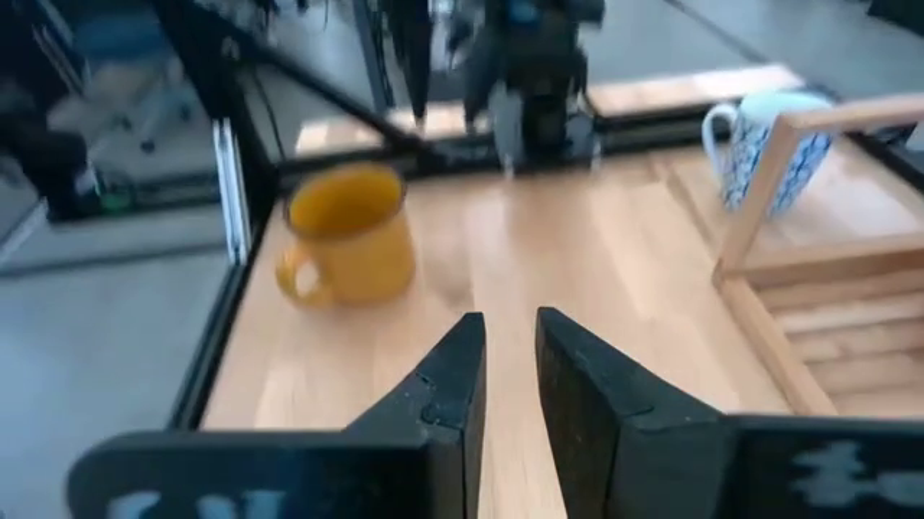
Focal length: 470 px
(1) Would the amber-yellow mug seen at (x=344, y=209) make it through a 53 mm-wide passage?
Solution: no
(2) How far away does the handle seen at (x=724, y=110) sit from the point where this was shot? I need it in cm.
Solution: 50.9 cm
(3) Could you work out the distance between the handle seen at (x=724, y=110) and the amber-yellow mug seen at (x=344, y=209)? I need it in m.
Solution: 0.423 m
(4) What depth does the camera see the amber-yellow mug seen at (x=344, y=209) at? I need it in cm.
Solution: 47.4 cm
